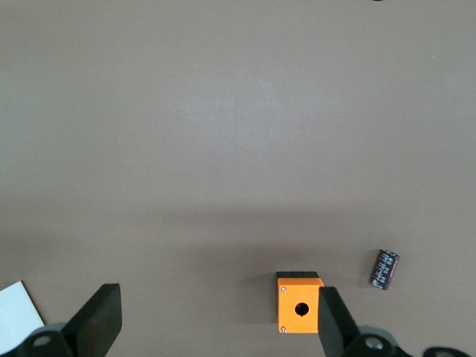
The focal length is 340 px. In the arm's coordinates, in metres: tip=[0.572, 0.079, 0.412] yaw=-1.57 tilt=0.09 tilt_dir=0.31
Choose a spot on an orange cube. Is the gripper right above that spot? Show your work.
Orange cube: pixel (299, 306)
Where the gripper would land: (243, 199)
Gap right in the image ≈ 0.087 m
Gap up in the image ≈ -0.164 m
Image right, in the arm's axes = (cos(yaw), sin(yaw)) = (cos(-1.57), sin(-1.57)) = (0.001, -1.000)
Image up, in the arm's axes = (-sin(yaw), cos(yaw)) = (1.000, 0.001)
Move = gap right × image right + gap up × image up = 0.087 × (0.001, -1.000) + (-0.164) × (1.000, 0.001) = (-0.164, -0.087) m
Goal = tip + move = (0.572, 0.079) + (-0.164, -0.087) = (0.408, -0.008) m
Distance to move = √((-0.164)² + (-0.087)²) = 0.186 m
Lined up (within 0.02 m)? 0.186 ≥ 0.02, so no
